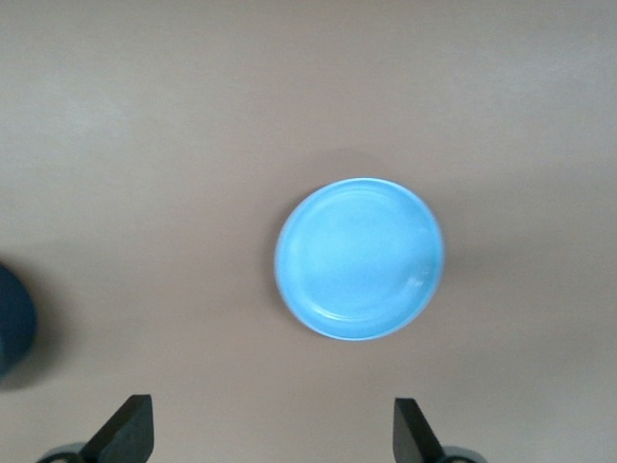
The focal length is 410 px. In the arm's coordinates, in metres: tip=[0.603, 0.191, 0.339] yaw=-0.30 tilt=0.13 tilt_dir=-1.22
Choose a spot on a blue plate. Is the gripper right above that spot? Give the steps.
Blue plate: pixel (360, 249)
Going straight down, the gripper lands at: (269, 244)
Offset right in the picture ≈ 0.110 m
Offset up in the picture ≈ -0.008 m
Picture right, in the arm's axes = (cos(yaw), sin(yaw)) = (cos(-0.30), sin(-0.30)) = (0.955, -0.296)
Picture up, in the arm's axes = (-sin(yaw), cos(yaw)) = (0.296, 0.955)
Move = offset right × picture right + offset up × picture up = 0.110 × (0.955, -0.296) + (-0.008) × (0.296, 0.955) = (0.103, -0.040) m
Target = tip + move = (0.603, 0.191) + (0.103, -0.040) = (0.706, 0.151) m
Distance to move = √(0.103² + (-0.040)²) = 0.110 m
Lined up (within 0.02 m)? 0.110 ≥ 0.02, so no
